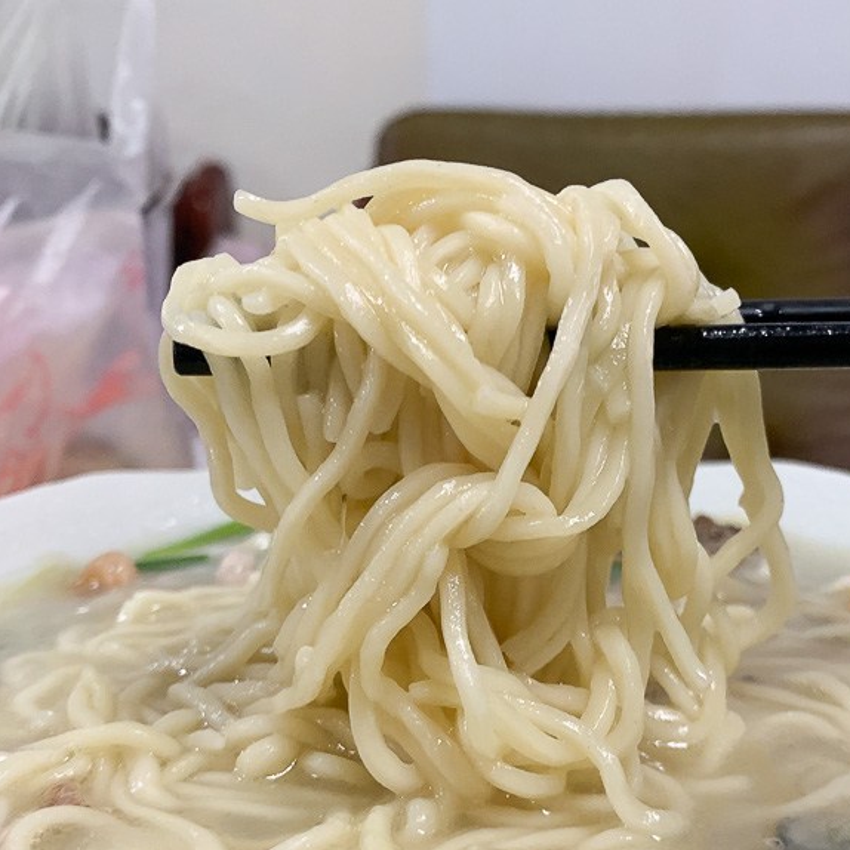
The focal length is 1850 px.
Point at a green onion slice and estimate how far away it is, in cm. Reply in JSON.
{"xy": [190, 547], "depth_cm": 33.5}
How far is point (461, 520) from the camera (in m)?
0.233
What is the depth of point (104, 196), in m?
0.394
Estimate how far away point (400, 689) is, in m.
0.244
